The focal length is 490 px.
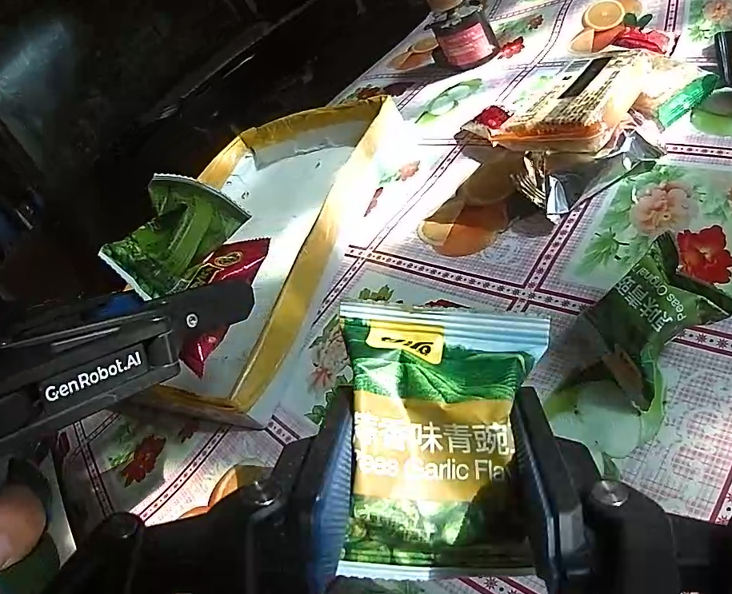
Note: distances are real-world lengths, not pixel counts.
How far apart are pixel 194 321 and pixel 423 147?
268 millimetres

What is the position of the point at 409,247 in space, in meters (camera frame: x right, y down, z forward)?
(0.026, -0.030, 0.302)

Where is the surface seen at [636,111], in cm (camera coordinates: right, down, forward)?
(15.5, -10.8, 24.1)

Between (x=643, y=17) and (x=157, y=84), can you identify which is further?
(x=157, y=84)

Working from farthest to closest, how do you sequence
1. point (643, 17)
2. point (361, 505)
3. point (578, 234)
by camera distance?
point (643, 17)
point (578, 234)
point (361, 505)

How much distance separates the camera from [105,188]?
2.613 meters

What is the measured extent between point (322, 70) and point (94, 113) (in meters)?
1.626

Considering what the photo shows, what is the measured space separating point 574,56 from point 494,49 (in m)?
0.099

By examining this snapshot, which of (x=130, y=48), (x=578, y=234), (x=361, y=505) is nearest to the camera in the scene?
(x=361, y=505)

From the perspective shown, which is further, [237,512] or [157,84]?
[157,84]

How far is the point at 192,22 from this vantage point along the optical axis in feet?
9.207

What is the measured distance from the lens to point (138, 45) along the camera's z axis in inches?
103.24

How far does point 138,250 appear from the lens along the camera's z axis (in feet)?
0.636

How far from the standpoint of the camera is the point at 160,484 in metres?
0.271

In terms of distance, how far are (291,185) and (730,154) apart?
36.2 centimetres

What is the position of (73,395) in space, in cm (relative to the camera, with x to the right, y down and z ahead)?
(-7.8, 2.6, 11.3)

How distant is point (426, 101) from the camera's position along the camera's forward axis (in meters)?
0.445

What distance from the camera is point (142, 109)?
2727mm

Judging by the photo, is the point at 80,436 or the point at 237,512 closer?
the point at 237,512

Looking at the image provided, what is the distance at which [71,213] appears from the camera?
2507 mm

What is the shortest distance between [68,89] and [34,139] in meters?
0.361

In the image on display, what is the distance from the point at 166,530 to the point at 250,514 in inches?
0.67

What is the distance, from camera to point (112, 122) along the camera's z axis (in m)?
2.629
